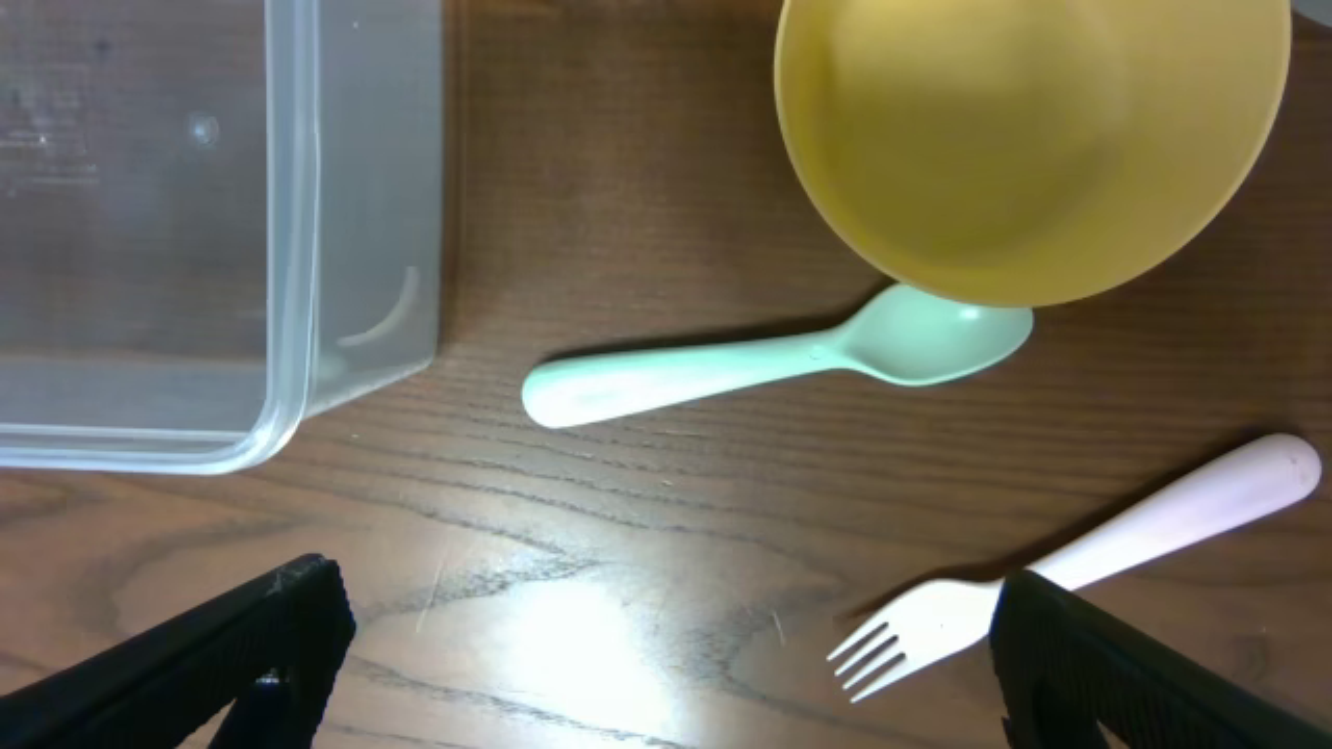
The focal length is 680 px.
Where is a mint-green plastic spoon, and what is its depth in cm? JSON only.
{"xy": [918, 340], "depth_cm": 20.8}
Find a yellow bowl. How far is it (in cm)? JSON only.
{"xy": [1025, 136], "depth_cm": 20.5}
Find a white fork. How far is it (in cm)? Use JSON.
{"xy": [1260, 477], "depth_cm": 20.4}
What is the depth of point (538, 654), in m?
0.24
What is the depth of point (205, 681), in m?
0.07
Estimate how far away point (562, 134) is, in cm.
22.0
